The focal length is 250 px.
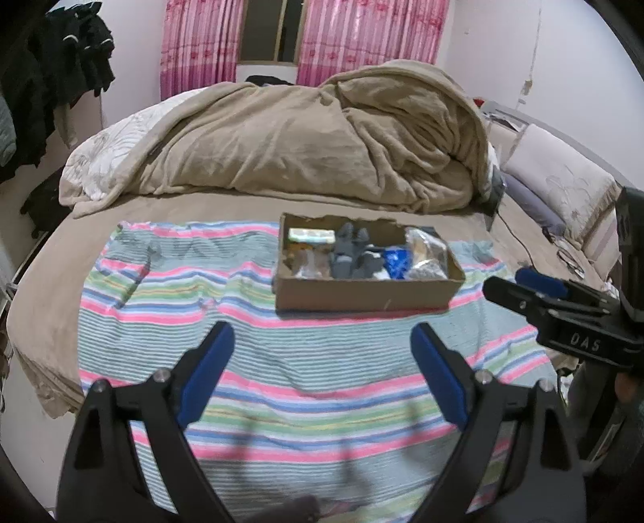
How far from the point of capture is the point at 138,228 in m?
0.31

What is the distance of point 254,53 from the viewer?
6.461 feet

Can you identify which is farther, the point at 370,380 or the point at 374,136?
the point at 374,136

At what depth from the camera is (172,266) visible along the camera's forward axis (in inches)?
13.21

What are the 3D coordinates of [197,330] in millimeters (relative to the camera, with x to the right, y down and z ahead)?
(-152, 87, 271)

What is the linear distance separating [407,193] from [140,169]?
663 millimetres

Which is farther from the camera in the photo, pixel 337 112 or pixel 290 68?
pixel 290 68

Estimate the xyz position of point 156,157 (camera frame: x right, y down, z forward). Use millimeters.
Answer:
(-388, -245, 454)

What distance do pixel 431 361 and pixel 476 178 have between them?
0.77 metres

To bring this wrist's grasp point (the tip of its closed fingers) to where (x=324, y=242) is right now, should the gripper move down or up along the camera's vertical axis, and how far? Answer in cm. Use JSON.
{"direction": "up", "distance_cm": 5.9}

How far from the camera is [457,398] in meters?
0.07

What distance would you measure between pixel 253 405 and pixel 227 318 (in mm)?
100

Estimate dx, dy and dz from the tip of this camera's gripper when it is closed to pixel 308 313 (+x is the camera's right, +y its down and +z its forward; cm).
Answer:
(-1.5, 3.3, 18.0)

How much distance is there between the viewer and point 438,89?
1.422ft

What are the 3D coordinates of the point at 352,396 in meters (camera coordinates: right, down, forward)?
(0.037, 0.155, 0.249)

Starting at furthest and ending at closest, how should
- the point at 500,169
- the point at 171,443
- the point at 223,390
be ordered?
the point at 500,169 → the point at 223,390 → the point at 171,443

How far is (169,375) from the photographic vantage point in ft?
0.23

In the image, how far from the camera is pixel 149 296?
0.28 meters

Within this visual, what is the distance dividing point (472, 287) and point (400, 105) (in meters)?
0.44

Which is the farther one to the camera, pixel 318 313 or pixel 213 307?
pixel 318 313

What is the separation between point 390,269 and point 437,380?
9.83 inches

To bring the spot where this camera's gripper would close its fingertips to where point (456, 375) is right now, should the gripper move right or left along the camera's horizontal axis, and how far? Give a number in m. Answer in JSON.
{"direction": "right", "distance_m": 0.050}

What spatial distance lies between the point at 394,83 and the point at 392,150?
0.18 meters

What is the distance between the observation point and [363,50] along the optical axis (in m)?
1.95

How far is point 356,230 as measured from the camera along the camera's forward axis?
36.9 centimetres

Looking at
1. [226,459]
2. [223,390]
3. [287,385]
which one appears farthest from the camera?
[287,385]

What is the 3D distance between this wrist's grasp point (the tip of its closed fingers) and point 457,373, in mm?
77
